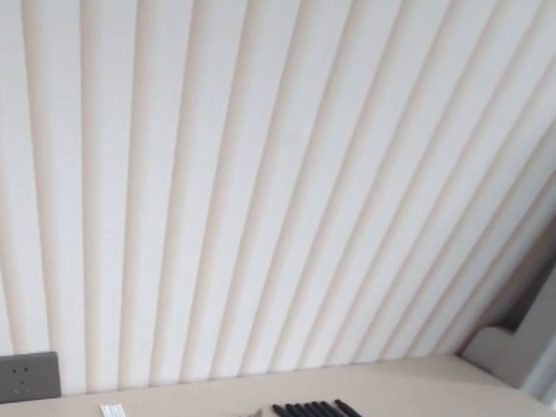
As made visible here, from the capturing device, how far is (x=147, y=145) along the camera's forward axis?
94.3 centimetres

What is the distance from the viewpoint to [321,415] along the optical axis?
0.508 metres

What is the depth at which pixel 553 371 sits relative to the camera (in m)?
0.668

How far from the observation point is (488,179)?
590 millimetres

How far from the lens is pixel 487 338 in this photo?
28.59 inches

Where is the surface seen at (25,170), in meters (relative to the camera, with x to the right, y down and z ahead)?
(-0.498, -0.128, 0.882)

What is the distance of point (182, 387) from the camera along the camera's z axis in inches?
19.99

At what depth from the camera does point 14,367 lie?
390mm

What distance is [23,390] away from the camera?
1.333ft

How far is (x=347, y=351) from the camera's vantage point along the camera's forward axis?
2.094 ft
